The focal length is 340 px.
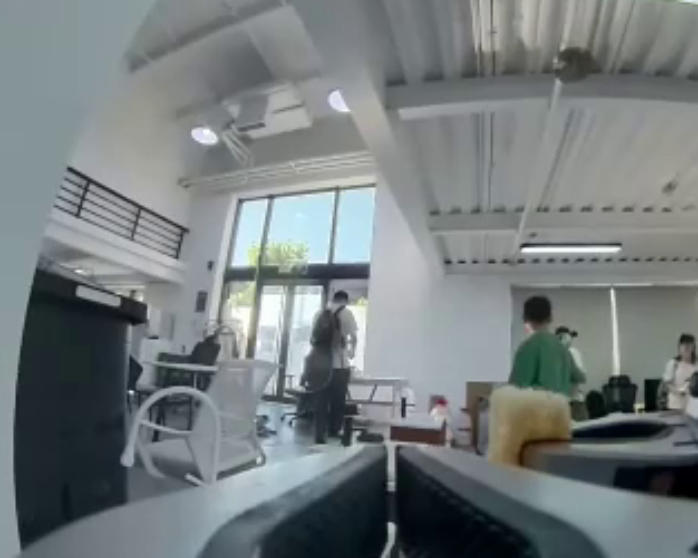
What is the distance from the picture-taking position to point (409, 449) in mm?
103

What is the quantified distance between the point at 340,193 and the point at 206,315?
349.7 centimetres

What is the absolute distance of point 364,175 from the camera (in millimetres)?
5852

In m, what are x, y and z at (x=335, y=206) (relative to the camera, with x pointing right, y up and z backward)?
(-0.255, 1.334, -6.078)

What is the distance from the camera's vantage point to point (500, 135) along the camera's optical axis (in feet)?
7.27

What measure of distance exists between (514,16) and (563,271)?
4149 millimetres

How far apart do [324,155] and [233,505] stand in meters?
5.94

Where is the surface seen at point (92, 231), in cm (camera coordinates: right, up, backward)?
(-446.6, 80.9, -511.8)

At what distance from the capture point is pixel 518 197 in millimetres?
3042

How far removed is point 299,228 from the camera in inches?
247.51

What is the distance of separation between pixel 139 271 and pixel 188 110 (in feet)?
10.72

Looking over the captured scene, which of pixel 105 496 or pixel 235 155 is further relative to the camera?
pixel 235 155

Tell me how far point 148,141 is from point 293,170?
2.91 meters

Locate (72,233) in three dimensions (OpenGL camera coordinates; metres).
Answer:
(-4.619, 0.736, -4.787)

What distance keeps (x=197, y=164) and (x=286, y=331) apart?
4.29m

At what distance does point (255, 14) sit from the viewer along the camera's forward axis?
160.55 inches

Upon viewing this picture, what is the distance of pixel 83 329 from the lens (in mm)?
648

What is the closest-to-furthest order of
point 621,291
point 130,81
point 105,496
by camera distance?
point 105,496 < point 621,291 < point 130,81

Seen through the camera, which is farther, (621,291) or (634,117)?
(621,291)

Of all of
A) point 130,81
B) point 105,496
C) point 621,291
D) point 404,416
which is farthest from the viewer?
point 130,81

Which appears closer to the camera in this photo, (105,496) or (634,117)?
(105,496)

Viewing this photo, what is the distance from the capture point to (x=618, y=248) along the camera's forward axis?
2.98 meters

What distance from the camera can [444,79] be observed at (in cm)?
180.4
